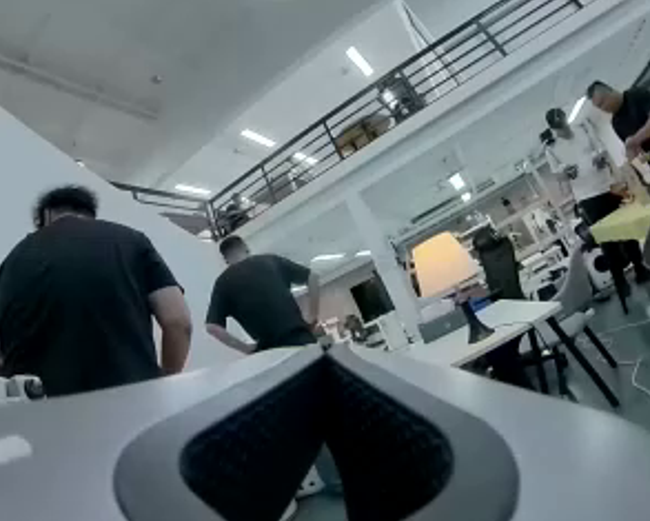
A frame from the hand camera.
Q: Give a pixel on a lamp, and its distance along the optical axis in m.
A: (444,269), 1.00 meters
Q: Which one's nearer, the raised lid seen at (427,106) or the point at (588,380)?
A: Not in the image
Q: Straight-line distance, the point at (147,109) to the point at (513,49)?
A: 6.31 meters
